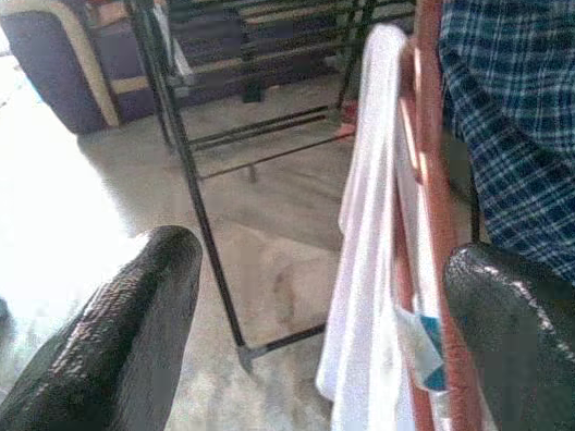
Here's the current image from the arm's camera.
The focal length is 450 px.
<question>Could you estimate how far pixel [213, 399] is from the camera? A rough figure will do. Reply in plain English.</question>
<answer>The z-distance from the camera to pixel [213, 399] is 81 cm.</answer>
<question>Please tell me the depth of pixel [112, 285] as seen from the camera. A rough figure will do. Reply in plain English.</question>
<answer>Measured from the camera, pixel [112, 285] is 7 cm away.</answer>
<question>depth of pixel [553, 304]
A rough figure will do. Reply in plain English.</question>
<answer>Along the camera's viewing axis, pixel [553, 304] is 7 cm out.</answer>
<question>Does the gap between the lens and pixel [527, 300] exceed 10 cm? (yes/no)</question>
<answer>No.</answer>
